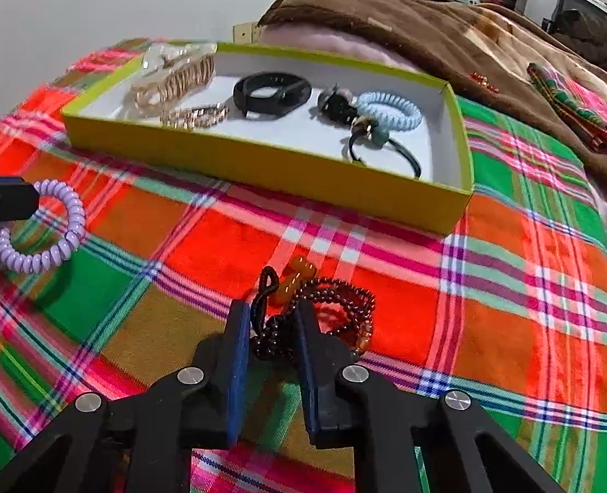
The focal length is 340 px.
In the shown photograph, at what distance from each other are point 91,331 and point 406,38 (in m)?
0.503

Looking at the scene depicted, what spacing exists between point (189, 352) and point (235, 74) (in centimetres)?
26.0

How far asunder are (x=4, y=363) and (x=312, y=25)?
1.795ft

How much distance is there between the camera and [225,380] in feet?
0.256

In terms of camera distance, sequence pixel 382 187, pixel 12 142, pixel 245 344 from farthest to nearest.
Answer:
pixel 12 142
pixel 382 187
pixel 245 344

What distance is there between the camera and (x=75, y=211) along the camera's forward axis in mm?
127

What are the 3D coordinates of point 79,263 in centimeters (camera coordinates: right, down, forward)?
(-11.7, 1.1, 14.9)

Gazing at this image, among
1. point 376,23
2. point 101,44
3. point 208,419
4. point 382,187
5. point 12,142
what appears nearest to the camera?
point 208,419

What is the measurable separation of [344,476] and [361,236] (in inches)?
4.60

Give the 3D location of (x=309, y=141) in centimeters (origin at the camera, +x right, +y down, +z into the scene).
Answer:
(0.5, -7.1, 21.9)

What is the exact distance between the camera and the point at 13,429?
87 mm

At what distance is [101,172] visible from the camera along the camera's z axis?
19.2 cm

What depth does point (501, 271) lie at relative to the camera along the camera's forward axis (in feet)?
0.541

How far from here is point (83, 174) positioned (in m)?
0.190

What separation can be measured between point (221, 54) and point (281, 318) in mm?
265

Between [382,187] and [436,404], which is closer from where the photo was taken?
[436,404]

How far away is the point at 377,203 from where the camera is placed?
174 millimetres

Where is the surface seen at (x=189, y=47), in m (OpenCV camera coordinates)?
(-0.101, -0.182, 0.252)

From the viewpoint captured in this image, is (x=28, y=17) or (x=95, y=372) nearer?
(x=95, y=372)

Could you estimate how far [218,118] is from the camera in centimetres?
22.7

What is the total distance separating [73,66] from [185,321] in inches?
16.03

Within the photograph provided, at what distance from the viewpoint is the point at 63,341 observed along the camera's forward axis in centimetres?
12.2
